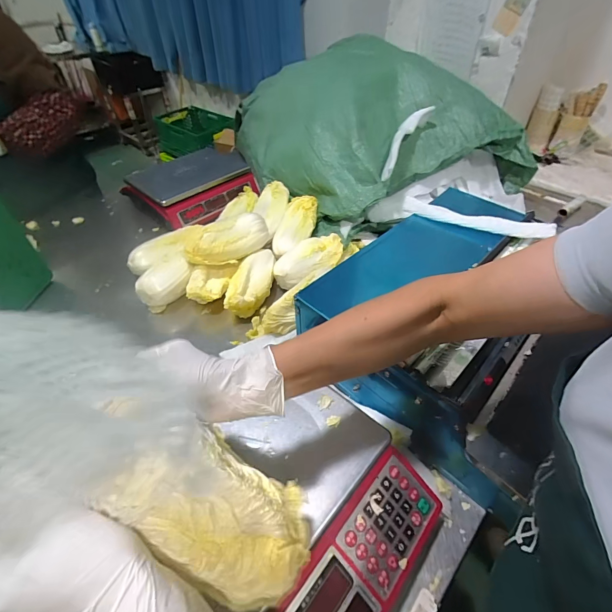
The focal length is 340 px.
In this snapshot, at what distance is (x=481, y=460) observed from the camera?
42.7 centimetres

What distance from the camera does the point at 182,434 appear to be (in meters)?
0.26

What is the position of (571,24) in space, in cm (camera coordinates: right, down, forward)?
(78.1, -83.1, 94.3)

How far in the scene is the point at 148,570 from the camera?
21.8 cm

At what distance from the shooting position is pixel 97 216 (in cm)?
103.4

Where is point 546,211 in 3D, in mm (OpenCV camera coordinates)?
(691, -273, 950)

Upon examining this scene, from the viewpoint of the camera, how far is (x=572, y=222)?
3.048 ft

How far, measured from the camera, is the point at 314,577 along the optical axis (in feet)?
1.18

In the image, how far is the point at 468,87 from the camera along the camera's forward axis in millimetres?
857

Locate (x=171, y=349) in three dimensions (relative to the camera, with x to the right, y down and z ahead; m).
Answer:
(-0.122, 0.038, 0.318)

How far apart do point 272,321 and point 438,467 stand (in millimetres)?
354

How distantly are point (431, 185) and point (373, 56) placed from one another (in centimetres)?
42.2

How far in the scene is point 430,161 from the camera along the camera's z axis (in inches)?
34.50

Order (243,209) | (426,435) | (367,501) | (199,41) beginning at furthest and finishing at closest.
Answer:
(199,41)
(243,209)
(426,435)
(367,501)

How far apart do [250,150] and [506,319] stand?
95.8 centimetres

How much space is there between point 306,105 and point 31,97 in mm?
720

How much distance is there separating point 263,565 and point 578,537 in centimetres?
21.4

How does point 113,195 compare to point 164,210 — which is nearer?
point 164,210

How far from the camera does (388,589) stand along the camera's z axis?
14.77 inches

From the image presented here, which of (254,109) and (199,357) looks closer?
(199,357)

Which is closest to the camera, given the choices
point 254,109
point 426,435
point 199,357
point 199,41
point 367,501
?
point 199,357

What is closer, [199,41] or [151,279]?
[151,279]

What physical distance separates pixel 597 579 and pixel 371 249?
0.48 m
